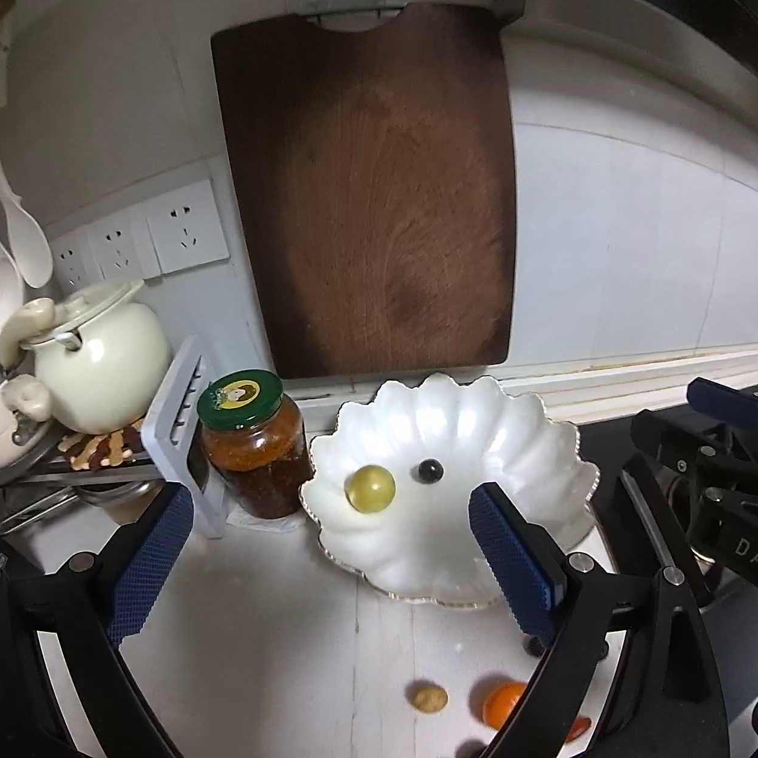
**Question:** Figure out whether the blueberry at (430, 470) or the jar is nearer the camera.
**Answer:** jar

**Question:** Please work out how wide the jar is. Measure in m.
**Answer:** 0.095

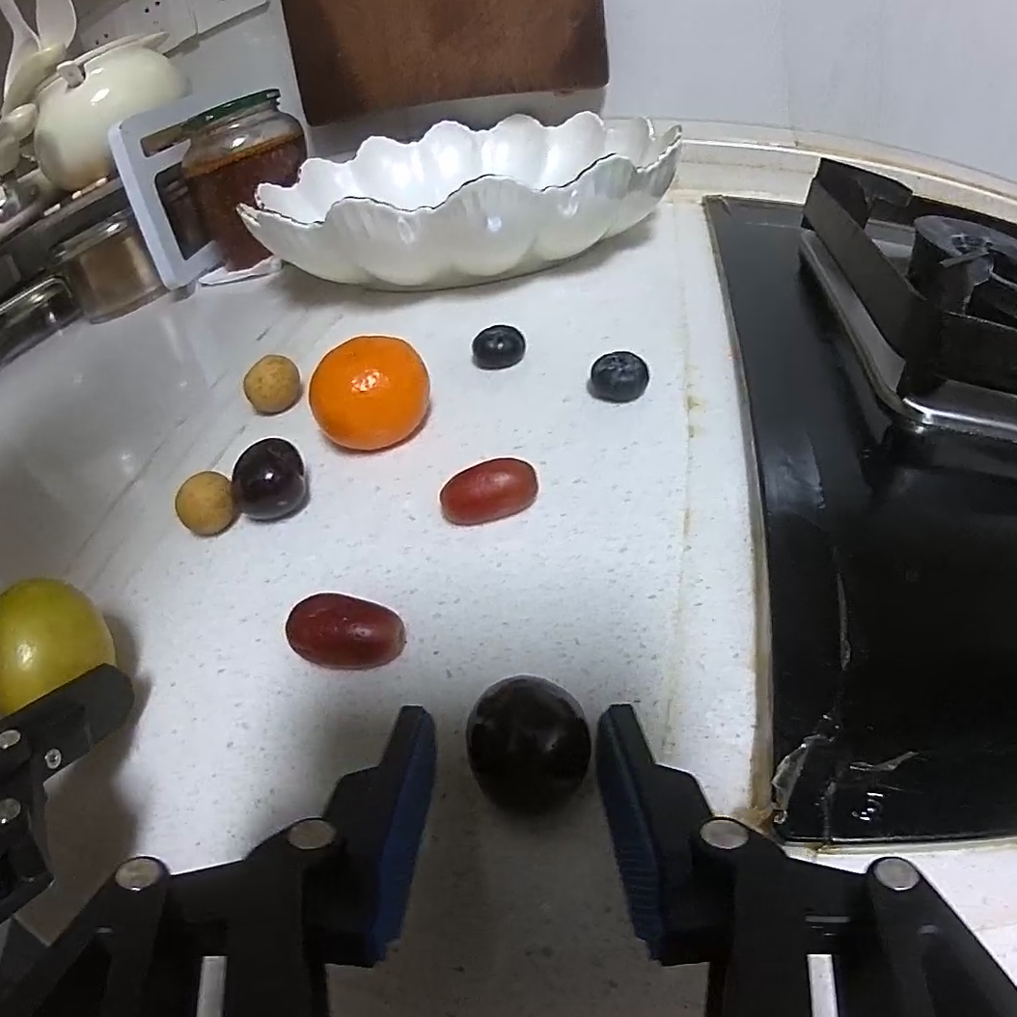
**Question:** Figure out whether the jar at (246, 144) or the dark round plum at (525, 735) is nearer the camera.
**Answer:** dark round plum

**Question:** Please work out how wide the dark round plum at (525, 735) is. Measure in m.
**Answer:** 0.025

